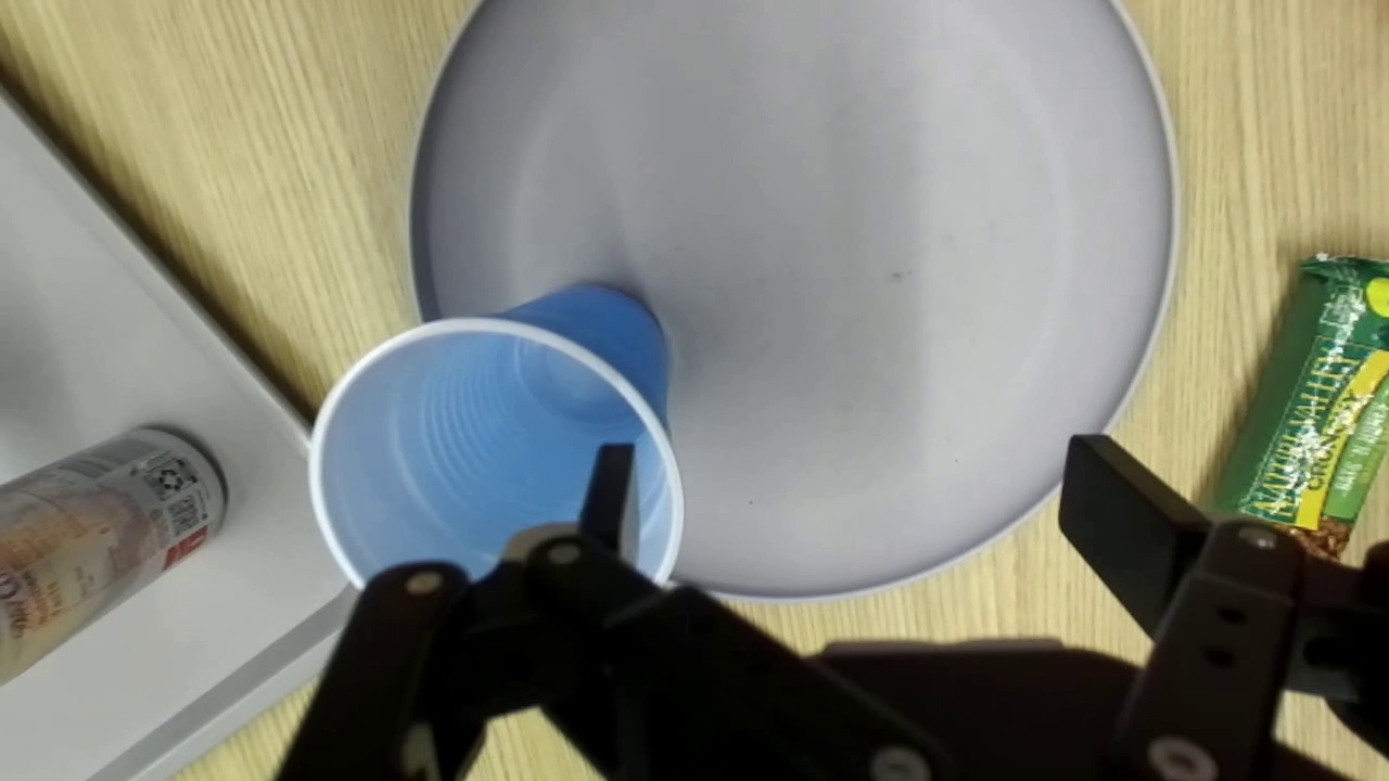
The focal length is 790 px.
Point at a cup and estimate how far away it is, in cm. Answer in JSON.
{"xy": [474, 410], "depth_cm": 26.6}
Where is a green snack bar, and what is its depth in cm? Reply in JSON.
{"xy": [1304, 459], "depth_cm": 27.4}
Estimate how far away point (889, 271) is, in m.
0.286
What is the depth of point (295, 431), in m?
0.307
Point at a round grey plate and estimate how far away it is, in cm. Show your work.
Pixel: (861, 177)
Endpoints: (418, 299), (1166, 299)
Size in the image = 1166 - 418 = 748 px
True size ≈ 26.3 cm
Distance from the camera = focal length × true size / size in the image = 790 × 26.3 / 748 = 27.8 cm
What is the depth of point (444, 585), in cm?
10.4
